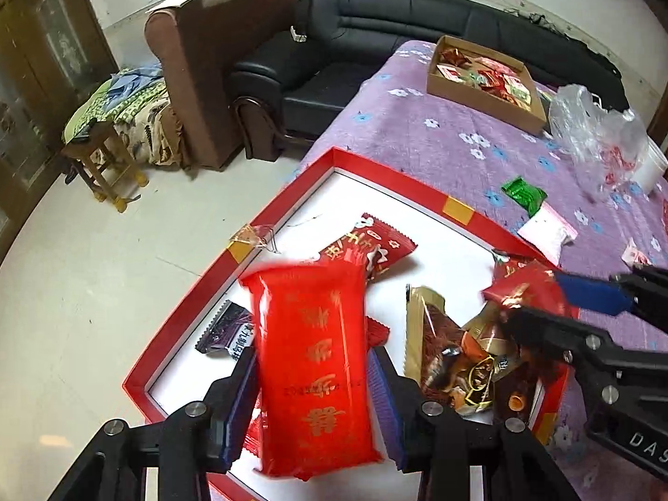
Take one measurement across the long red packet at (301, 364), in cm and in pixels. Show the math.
Actual span ≈ 4.3 cm
Endpoints: (259, 369), (366, 358)
Apparent span = √((366 - 259)² + (369 - 358)²) = 108 px
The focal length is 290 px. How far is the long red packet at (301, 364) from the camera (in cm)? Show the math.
Depth = focal length × actual span / apparent span = 290 × 4.3 / 108 = 11.5 cm
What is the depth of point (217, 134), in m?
1.21
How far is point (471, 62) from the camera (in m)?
0.40
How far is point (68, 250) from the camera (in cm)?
128.8
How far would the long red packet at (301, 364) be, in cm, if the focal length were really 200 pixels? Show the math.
Depth = focal length × actual span / apparent span = 200 × 4.3 / 108 = 8.0 cm
